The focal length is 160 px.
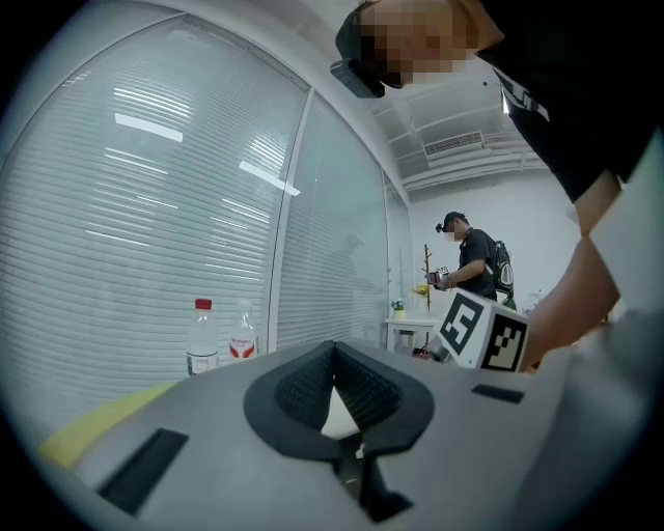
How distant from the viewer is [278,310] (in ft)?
1.88

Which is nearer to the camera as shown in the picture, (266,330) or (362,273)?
(266,330)

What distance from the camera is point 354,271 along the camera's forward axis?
1.00 meters

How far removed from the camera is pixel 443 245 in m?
2.27

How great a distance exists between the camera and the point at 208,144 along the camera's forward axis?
0.38 meters

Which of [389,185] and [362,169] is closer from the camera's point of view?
[362,169]

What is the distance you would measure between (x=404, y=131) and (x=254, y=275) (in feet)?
10.12

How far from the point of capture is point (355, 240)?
41.03 inches

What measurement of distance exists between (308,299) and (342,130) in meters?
1.38

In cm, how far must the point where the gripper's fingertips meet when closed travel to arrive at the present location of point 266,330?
51.5

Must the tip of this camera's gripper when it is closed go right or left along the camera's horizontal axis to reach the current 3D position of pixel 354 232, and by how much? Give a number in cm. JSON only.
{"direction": "right", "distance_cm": 14.6}

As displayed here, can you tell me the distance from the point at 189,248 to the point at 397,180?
2626 millimetres

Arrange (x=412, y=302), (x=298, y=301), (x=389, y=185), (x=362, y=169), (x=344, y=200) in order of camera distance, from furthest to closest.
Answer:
(x=412, y=302)
(x=389, y=185)
(x=362, y=169)
(x=344, y=200)
(x=298, y=301)

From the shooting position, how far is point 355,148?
1208 mm

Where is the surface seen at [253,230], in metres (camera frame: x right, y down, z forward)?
(-0.280, -0.122, 0.521)

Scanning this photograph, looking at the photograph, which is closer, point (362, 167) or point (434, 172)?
point (362, 167)

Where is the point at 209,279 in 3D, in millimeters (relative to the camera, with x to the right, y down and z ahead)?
(-368, 45, 398)

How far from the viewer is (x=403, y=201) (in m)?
2.29

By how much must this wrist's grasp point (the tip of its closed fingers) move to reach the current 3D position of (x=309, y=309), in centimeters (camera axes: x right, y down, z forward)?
(-10.8, 15.3, 58.5)

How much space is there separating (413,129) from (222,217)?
285.4cm

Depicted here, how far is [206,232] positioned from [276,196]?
31.3cm

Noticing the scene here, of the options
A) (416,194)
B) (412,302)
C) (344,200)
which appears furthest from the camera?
(416,194)

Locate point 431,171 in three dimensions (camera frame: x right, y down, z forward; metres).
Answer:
(1.596, -1.497, 2.037)

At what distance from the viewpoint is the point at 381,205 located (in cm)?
148.2

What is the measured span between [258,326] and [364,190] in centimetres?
124.5

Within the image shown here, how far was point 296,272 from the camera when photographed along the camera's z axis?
0.65 meters

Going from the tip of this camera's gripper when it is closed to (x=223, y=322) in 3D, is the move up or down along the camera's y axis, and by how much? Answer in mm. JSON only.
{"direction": "down", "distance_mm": 128}
